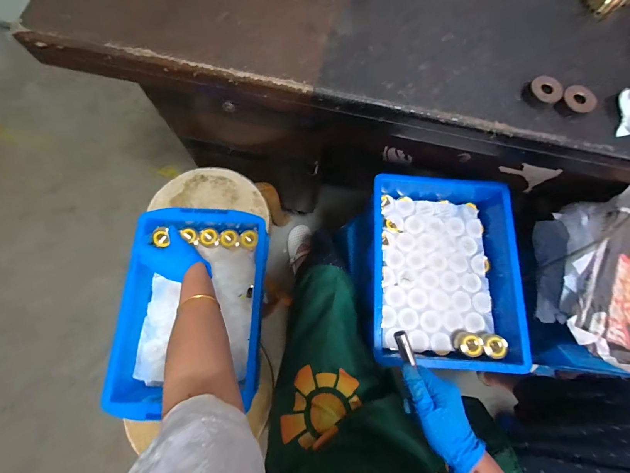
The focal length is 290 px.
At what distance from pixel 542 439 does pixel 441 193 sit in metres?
0.45

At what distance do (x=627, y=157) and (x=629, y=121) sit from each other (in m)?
0.04

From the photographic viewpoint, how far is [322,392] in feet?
1.50

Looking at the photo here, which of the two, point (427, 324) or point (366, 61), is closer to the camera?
point (366, 61)

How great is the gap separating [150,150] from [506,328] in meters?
1.26

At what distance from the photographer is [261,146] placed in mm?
786

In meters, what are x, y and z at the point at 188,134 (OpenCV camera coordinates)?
(-0.301, -0.242, 0.685)

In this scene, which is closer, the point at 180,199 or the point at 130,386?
the point at 130,386

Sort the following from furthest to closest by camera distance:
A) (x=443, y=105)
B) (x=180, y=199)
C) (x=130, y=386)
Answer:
(x=180, y=199) → (x=130, y=386) → (x=443, y=105)

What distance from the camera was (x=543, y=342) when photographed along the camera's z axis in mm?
611

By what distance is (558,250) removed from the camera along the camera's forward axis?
0.54 m

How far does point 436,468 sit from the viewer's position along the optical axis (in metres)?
0.39

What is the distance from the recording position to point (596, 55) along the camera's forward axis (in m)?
0.41

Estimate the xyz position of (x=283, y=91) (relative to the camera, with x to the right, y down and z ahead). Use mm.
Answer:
(-42, -190, 377)

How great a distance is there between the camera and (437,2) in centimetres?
41.6

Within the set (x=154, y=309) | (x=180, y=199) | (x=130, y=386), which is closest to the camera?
(x=130, y=386)

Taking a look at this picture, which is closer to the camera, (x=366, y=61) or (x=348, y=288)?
(x=366, y=61)

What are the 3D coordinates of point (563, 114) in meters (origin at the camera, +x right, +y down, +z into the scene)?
(0.316, -0.154, 0.366)

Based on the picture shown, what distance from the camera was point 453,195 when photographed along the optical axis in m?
0.61

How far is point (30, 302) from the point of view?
1012 mm

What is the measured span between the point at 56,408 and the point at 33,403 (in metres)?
0.07

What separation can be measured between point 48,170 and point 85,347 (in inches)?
25.02

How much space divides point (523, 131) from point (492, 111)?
0.05 meters
